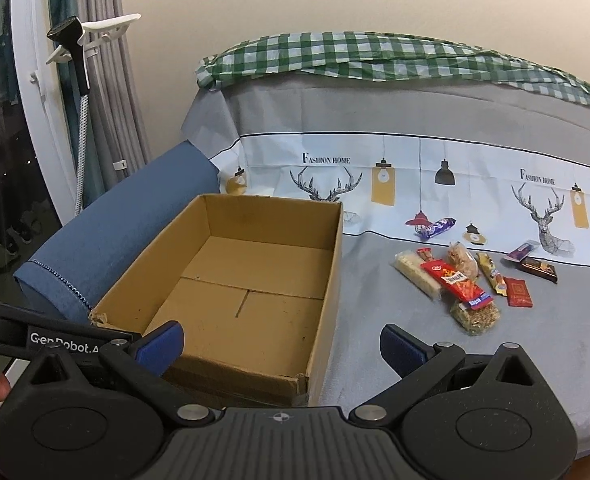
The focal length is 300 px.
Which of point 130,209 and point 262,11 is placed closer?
point 130,209

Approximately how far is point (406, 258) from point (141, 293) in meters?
0.465

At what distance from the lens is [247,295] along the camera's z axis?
48.2cm

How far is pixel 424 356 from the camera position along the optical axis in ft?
0.296

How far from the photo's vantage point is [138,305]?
0.400m

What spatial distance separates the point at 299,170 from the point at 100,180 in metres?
0.675

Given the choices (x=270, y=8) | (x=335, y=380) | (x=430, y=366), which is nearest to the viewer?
(x=430, y=366)

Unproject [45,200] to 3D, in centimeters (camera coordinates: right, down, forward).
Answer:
(-100.3, -17.3, 90.5)

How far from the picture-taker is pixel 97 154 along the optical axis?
2.709ft

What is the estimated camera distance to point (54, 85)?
0.720 meters

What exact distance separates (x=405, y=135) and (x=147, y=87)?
0.943m

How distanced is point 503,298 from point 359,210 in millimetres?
392

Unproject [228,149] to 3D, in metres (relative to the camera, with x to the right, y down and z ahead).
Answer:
(-0.169, -0.234, 0.744)

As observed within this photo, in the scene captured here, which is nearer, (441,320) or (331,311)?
(331,311)

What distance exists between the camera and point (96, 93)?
0.689 meters

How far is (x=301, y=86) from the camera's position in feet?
2.369

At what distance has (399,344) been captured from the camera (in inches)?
4.33

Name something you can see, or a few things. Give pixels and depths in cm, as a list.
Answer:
- purple packet (438, 227): 63.3 cm
- empty box (244, 290): 49.1 cm
